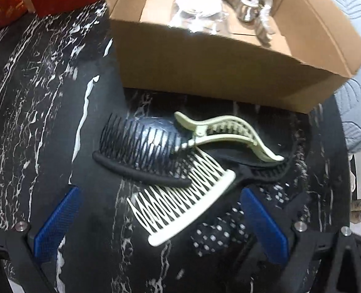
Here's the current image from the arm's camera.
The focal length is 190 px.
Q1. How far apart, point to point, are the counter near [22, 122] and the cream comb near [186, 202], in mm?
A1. 201 mm

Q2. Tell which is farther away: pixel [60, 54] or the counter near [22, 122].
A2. Pixel [60, 54] is farther.

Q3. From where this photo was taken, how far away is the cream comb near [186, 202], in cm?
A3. That's 16 cm.

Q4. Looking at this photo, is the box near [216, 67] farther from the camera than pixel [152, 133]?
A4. no

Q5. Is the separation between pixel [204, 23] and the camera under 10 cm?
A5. no

